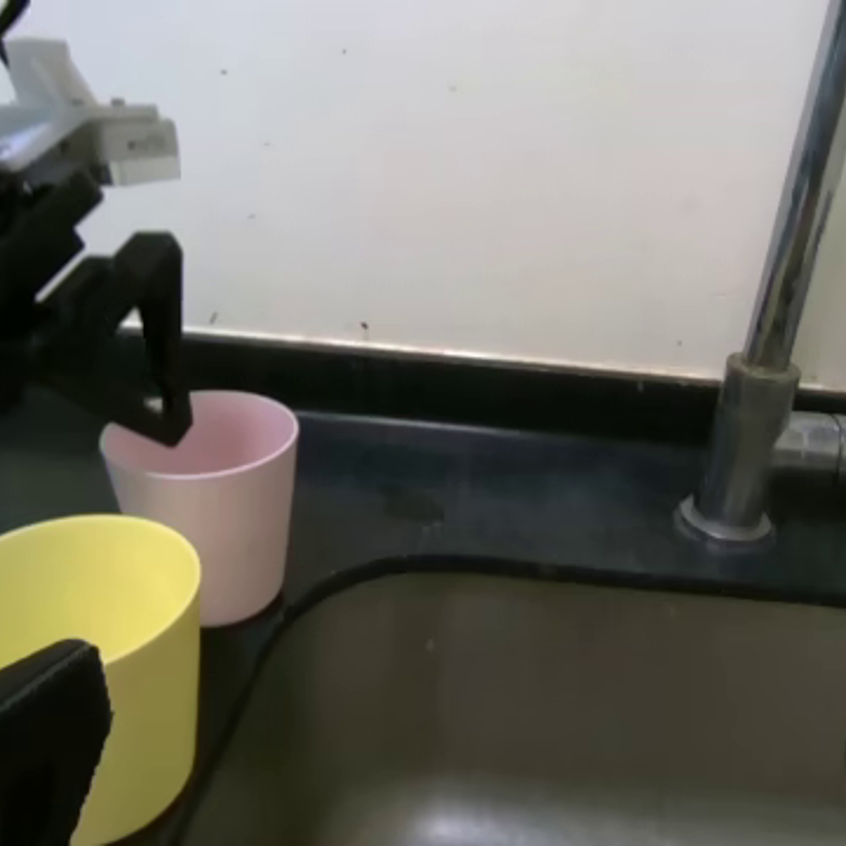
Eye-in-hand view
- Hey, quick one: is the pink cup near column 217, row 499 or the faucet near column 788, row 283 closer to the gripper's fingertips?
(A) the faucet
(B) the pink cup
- (B) the pink cup
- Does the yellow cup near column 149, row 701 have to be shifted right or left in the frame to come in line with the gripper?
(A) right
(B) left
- (A) right
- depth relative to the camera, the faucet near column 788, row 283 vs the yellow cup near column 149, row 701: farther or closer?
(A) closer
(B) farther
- (B) farther
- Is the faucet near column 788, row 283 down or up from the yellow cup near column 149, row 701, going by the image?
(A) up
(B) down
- (A) up
